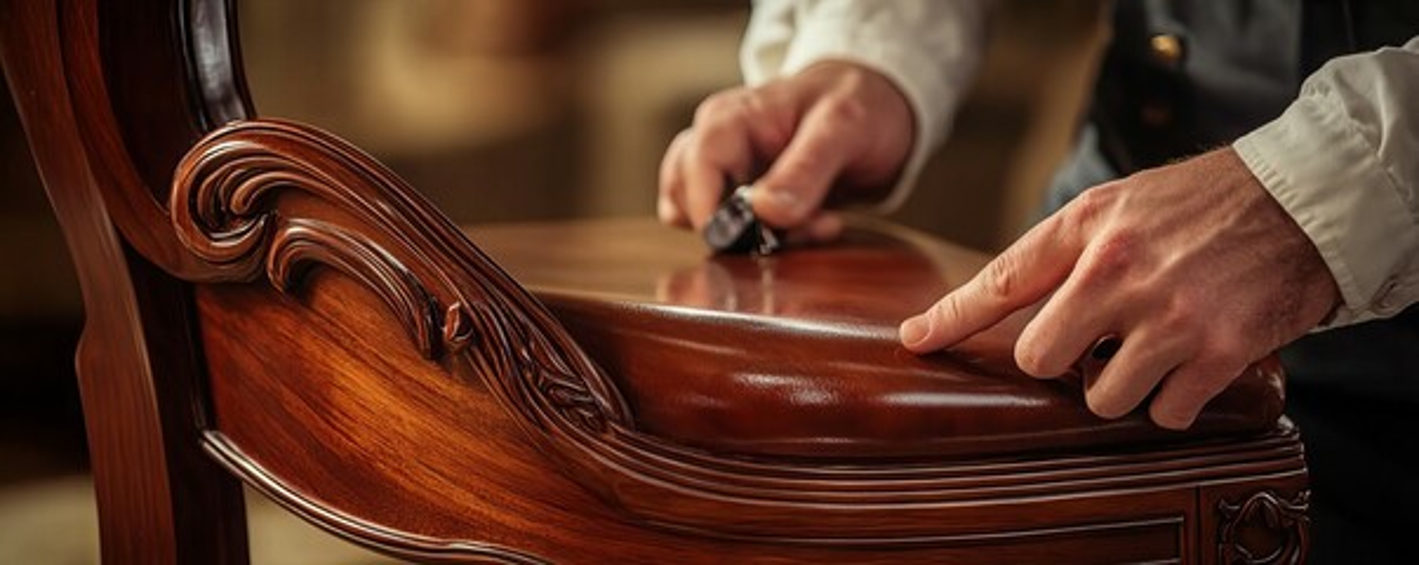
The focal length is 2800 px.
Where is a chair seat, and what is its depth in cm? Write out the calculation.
Pixel: (817, 347)
Edges: (471, 234), (1262, 431)
Size in the image = √((1262 - 471)² + (431 - 234)²) = 815 px
Actual size ≈ 35.0 cm
Distance = focal length · actual size / size in the image = 2800 · 35.0 / 815 = 120.2 cm
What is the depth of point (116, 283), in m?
1.291
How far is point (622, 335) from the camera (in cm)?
122.2
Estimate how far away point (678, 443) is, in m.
1.178
